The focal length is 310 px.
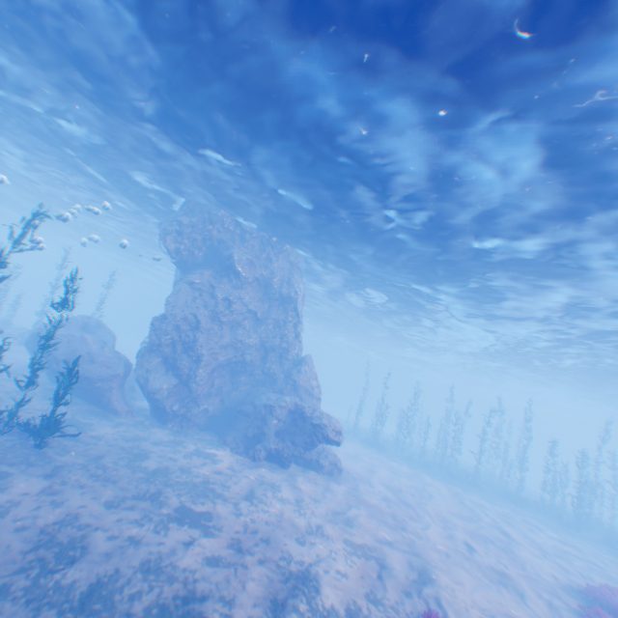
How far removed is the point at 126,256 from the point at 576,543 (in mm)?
55552

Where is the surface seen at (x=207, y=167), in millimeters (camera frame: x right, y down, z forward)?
(-5061, -7028, 15352)

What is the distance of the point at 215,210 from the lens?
19.3 meters

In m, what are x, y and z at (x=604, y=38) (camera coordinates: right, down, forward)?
(5.90, -5.40, 6.16)

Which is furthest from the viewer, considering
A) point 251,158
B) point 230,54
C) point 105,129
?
point 105,129

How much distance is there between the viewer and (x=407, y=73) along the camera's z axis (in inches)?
316

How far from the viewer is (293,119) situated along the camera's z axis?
10664 mm

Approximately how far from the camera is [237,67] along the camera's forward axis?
9391 mm

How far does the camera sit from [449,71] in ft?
25.1

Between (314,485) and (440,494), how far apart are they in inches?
425

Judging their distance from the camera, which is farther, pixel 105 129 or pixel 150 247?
pixel 150 247

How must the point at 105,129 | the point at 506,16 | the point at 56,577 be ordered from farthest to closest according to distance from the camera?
1. the point at 105,129
2. the point at 506,16
3. the point at 56,577

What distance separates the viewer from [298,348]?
21297mm

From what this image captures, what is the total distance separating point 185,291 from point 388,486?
53.4 ft

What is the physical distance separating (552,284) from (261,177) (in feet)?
51.1

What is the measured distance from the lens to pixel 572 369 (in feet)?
96.6

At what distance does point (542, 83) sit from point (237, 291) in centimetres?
1572

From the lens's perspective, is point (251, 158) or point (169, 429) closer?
point (251, 158)

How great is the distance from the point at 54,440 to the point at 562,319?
26.4 m

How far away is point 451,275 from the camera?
724 inches

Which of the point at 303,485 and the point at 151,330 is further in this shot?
the point at 151,330

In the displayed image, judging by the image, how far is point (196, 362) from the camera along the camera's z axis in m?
16.4

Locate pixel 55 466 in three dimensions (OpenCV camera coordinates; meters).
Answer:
(-7.36, 4.59, 8.98)
